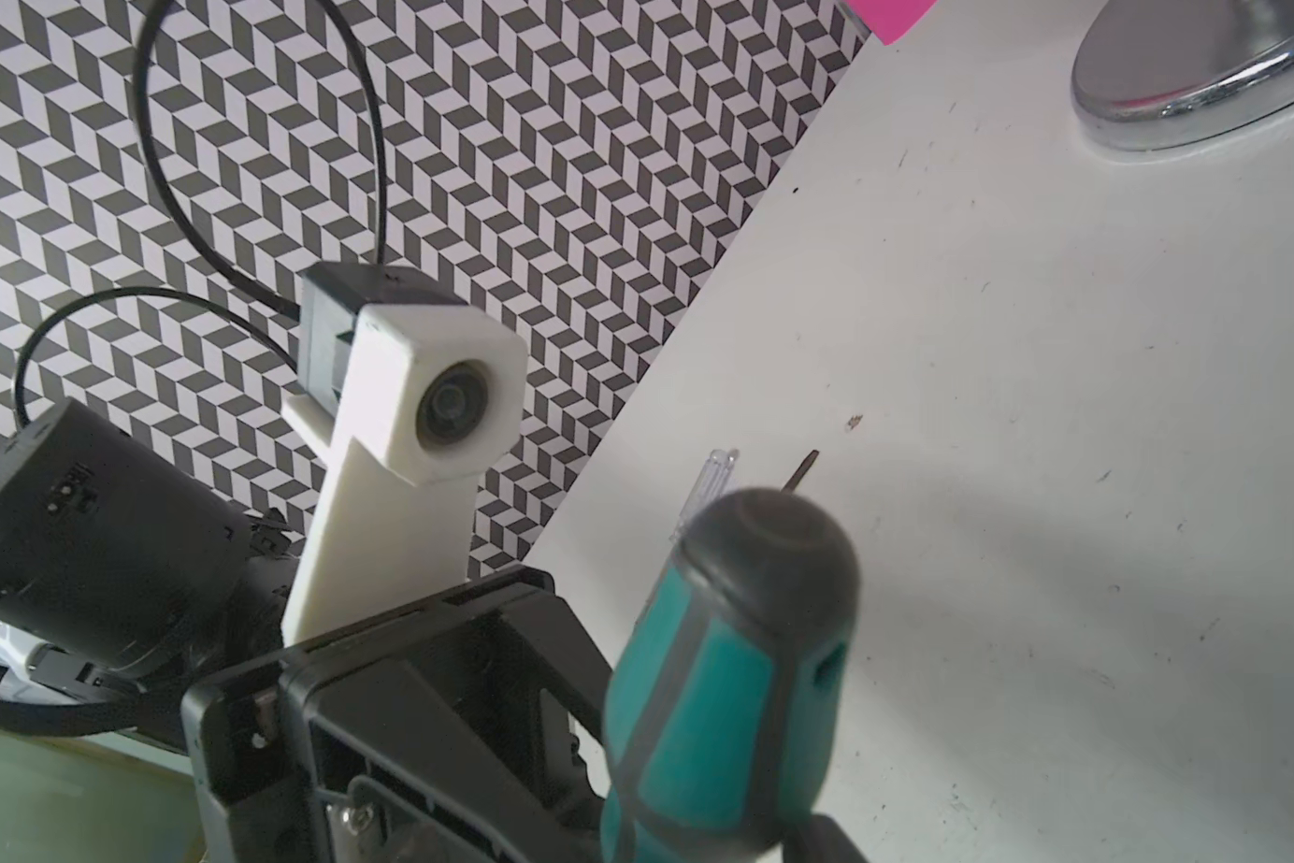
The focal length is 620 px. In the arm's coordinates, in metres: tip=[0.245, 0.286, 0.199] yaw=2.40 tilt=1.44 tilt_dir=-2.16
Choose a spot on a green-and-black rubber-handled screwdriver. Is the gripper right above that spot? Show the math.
Green-and-black rubber-handled screwdriver: at (722, 781)
Going straight down, the gripper lands at: (627, 854)
Gap right in the image: about 0.027 m
Gap up in the image: about -0.003 m
Image right, in the arm's axes = (cos(yaw), sin(yaw)) = (cos(2.40), sin(2.40)) = (-0.737, 0.675)
Image up, in the arm's axes = (-sin(yaw), cos(yaw)) = (-0.675, -0.737)
Move = gap right * image right + gap up * image up = 0.027 * (-0.737, 0.675) + (-0.003) * (-0.675, -0.737) = (-0.018, 0.020) m
Target = tip + move = (0.245, 0.286) + (-0.018, 0.020) = (0.227, 0.306) m
Length of the move = sqrt((-0.018)^2 + 0.020^2) = 0.027 m
Lined up (within 0.02 m)? 0.027 >= 0.02, so no
